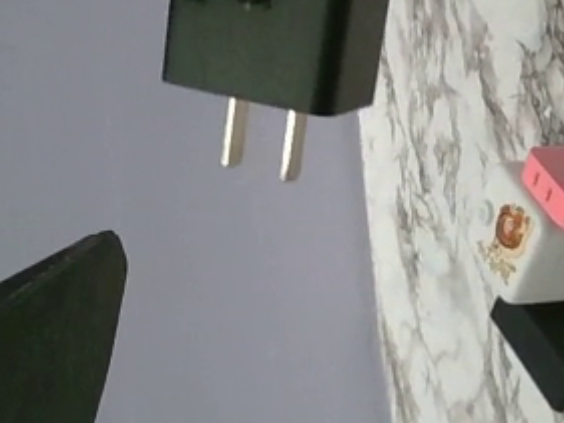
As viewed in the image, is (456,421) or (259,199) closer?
(456,421)

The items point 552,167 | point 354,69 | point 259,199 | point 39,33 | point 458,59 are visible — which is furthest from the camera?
point 259,199

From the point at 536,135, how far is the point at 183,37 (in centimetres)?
40.5

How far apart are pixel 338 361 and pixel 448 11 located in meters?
0.358

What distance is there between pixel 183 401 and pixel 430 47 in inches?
14.88

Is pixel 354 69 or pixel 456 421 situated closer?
pixel 354 69

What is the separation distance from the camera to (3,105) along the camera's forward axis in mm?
694

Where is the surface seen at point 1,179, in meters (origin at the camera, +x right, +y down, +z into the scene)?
(-0.231, -0.028, 0.689)

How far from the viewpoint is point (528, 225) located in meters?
0.369

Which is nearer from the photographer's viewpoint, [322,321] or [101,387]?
[101,387]

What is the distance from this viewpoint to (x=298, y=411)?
0.757m

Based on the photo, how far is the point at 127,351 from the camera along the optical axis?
712 millimetres

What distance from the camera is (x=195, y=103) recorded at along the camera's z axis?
748 millimetres

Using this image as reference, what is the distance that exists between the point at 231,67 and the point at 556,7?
0.392m

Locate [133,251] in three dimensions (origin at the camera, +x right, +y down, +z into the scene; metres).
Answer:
(-0.128, 0.034, 0.721)

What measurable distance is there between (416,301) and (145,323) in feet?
0.784

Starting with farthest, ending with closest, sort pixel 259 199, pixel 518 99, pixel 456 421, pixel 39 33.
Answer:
pixel 259 199
pixel 39 33
pixel 456 421
pixel 518 99

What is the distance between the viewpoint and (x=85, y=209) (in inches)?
27.94

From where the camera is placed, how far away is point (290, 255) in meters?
0.767

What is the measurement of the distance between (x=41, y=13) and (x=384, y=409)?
490 mm

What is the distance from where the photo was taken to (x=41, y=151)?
27.61 inches

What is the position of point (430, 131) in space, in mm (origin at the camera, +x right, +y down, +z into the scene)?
(124, -67, 642)

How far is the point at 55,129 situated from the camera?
0.706 meters
